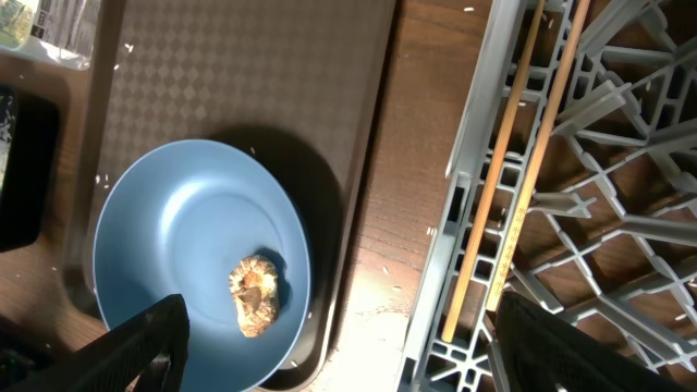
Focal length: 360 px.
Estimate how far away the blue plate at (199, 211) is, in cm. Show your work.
Actual span ~ 19.2 cm
Edge pixels: (116, 186), (294, 341)
Span in pixels = sqrt((294 - 116)**2 + (341 - 186)**2) = 236 px
Distance = focal length * actual span / span in pixels = 360 * 19.2 / 236 = 29.3 cm
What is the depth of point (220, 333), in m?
0.311
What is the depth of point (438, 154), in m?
0.270
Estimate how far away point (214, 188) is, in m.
0.314
